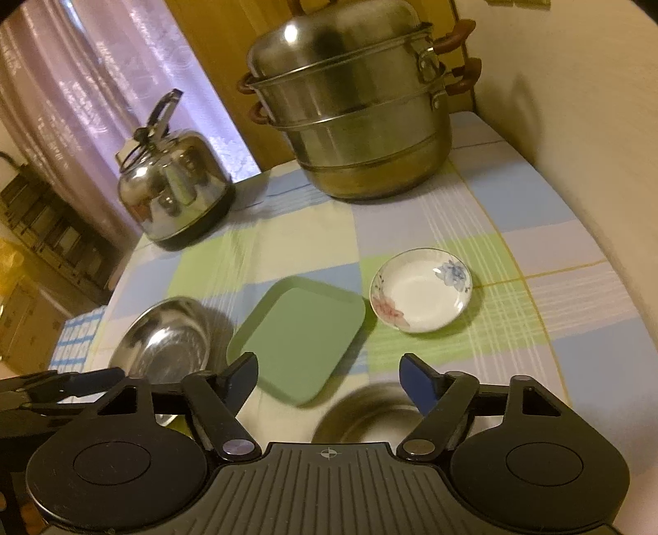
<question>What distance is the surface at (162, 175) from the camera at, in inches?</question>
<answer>18.4 inches</answer>
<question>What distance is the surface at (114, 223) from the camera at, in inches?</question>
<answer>71.0 inches</answer>
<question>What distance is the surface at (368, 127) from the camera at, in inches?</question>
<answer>13.5 inches</answer>
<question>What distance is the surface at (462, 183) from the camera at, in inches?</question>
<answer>15.7 inches</answer>
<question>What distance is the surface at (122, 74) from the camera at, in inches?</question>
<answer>40.5 inches</answer>
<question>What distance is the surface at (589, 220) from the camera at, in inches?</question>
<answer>10.8 inches</answer>
